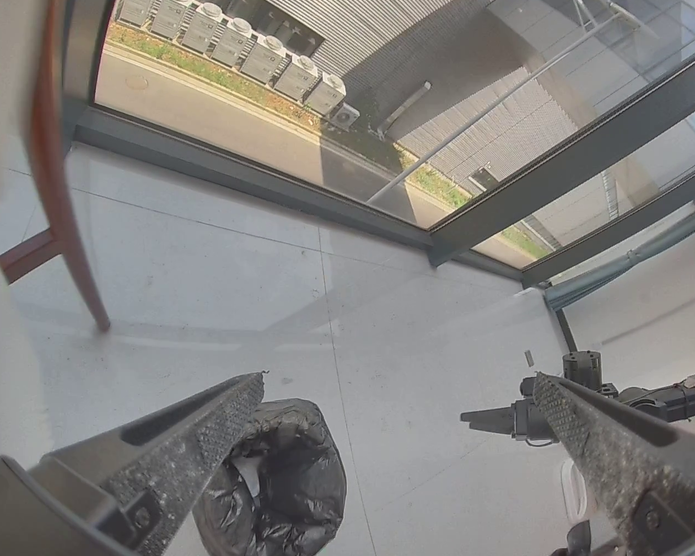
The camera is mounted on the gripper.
Estimate depth: the spot at pixel x=227, y=54.
1) 111.5cm 2) 162.0cm 3) 76.8cm 4) 52.9cm
-> 4
How far does the camera sit from the spot at pixel x=452, y=475?
1) 91.3cm 2) 149.3cm 3) 244.0cm 4) 398.8cm
-> 1
Estimate the real-world distance between the spot at pixel x=452, y=475 and the spot at pixel x=227, y=54.
1) 642.2cm 2) 69.1cm 3) 305.5cm 4) 145.3cm
-> 4
Which is nearer in depth, the spot at pixel x=528, y=140 or the spot at pixel x=423, y=100?
1) the spot at pixel x=528, y=140 2) the spot at pixel x=423, y=100
-> 2
The spot at pixel x=224, y=329 closer than the spot at pixel x=569, y=166?
1) Yes 2) No
-> 1
Tell me the distance from the viewpoint to the spot at pixel x=355, y=319.
1) 134.6cm 2) 68.0cm 3) 95.7cm
-> 3
